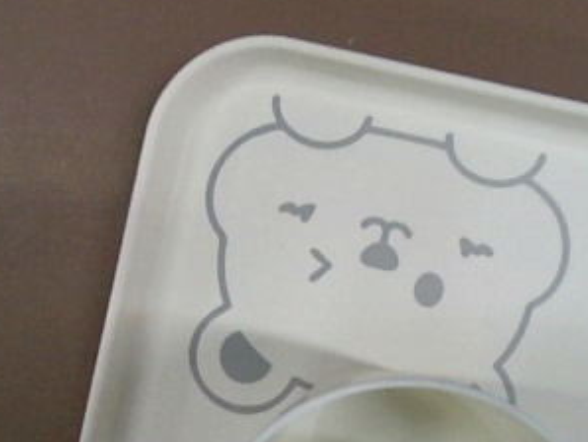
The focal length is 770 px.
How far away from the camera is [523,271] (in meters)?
0.216

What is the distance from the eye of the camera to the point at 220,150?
0.722ft

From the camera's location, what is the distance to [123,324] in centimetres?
21.3

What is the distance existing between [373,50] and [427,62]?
0.052 ft

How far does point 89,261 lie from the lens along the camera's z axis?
0.224m

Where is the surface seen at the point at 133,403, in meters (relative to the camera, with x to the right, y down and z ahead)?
(-0.046, 0.053, 0.216)

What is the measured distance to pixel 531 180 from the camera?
8.55 inches

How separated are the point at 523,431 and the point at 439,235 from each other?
0.060 m

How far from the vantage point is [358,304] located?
0.217 m

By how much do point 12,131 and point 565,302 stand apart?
167 millimetres

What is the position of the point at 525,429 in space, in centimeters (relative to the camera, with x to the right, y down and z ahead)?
(5.7, 5.1, 18.3)

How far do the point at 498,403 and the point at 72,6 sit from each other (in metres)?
0.164

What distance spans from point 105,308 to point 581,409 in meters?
0.140

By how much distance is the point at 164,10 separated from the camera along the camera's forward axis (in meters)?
0.228

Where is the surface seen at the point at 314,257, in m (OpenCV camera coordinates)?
(0.006, 0.011, 0.218)

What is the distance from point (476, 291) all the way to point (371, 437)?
5.1 centimetres

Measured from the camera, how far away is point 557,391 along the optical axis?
0.214 metres

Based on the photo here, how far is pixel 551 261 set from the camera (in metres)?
0.216
